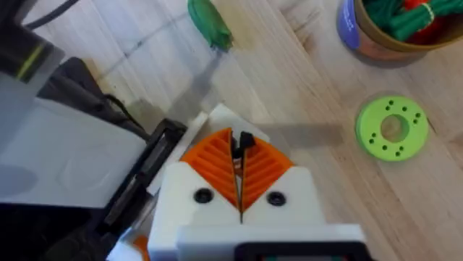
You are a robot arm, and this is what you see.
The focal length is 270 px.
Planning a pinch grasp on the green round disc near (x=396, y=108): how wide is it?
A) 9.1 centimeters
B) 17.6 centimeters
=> A
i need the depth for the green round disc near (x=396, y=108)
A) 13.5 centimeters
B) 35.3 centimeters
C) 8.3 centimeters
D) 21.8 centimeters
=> B
